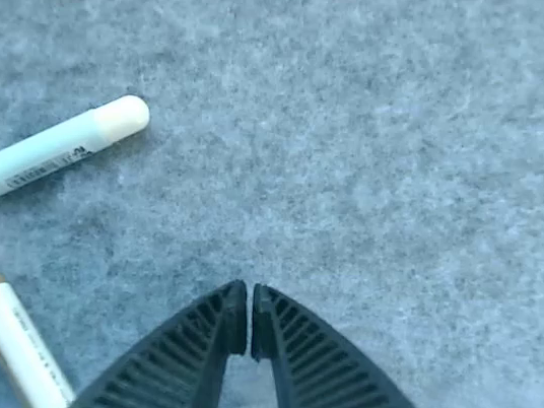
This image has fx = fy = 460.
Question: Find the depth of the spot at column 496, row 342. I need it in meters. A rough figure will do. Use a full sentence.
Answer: Along the camera's viewing axis, the spot at column 496, row 342 is 0.13 meters out.

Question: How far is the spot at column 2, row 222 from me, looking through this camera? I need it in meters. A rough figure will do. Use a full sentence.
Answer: Measured from the camera, the spot at column 2, row 222 is 0.15 meters away.

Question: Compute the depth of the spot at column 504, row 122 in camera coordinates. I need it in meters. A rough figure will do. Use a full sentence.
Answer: The depth of the spot at column 504, row 122 is 0.14 meters.

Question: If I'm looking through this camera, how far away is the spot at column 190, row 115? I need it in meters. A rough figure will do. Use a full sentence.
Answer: Along the camera's viewing axis, the spot at column 190, row 115 is 0.15 meters out.

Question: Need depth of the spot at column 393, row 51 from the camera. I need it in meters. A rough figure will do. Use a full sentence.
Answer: The spot at column 393, row 51 sits 0.15 meters from the camera.

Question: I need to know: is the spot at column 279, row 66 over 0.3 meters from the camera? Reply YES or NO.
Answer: NO

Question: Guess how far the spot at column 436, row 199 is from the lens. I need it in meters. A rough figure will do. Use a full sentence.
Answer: The depth at the spot at column 436, row 199 is 0.14 meters.

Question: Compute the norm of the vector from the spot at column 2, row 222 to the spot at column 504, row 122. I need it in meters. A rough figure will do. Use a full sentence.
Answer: The Euclidean distance from the spot at column 2, row 222 to the spot at column 504, row 122 measures 0.16 meters.

